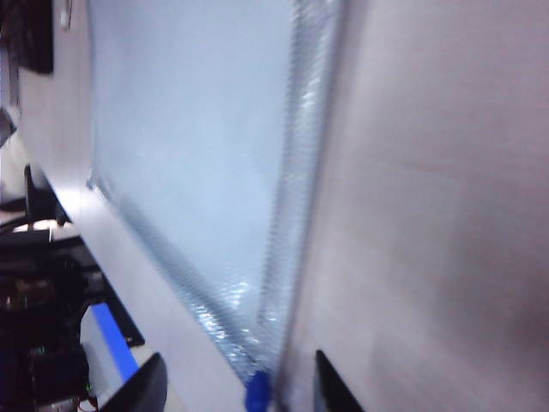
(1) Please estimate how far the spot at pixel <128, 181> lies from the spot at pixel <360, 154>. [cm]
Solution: 25.4
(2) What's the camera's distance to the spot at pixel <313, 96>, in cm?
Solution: 14.0
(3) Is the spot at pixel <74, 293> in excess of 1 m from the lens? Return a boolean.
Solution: True
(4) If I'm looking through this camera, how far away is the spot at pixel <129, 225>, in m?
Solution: 0.335
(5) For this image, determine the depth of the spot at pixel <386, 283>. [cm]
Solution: 12.0
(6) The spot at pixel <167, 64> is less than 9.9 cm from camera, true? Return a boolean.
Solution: False
